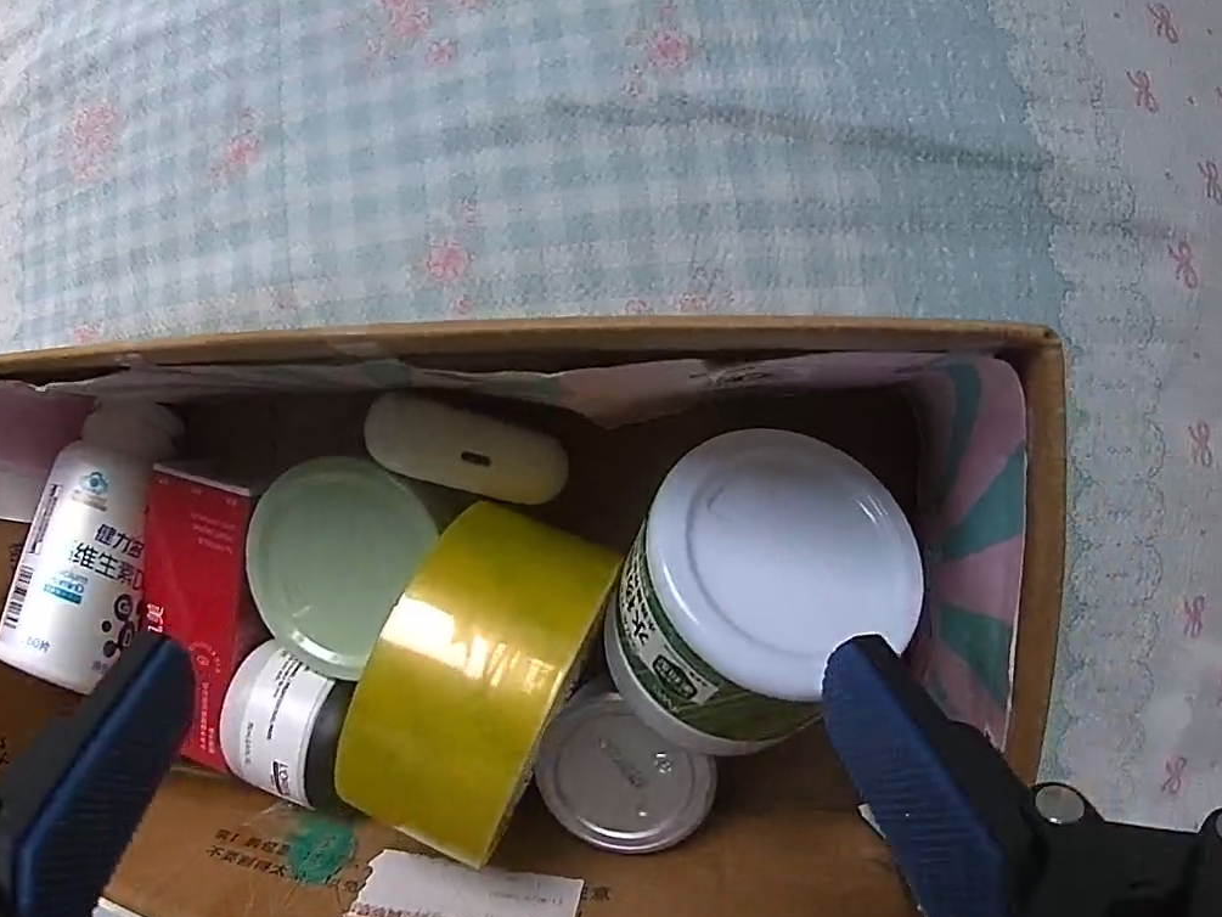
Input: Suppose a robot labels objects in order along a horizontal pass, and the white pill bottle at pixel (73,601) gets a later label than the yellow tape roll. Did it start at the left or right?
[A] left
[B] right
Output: [B] right
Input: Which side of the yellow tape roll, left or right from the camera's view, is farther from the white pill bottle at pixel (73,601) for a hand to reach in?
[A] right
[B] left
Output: [A] right
